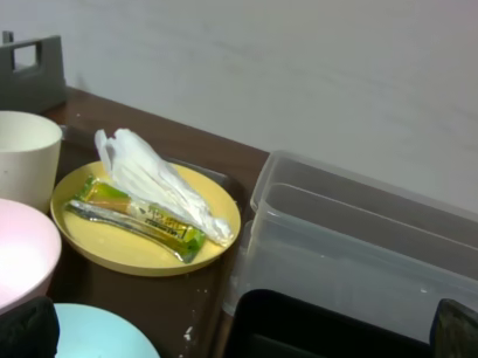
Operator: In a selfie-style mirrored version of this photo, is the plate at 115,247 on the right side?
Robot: Yes.
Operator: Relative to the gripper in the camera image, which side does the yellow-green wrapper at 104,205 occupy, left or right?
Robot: Left.
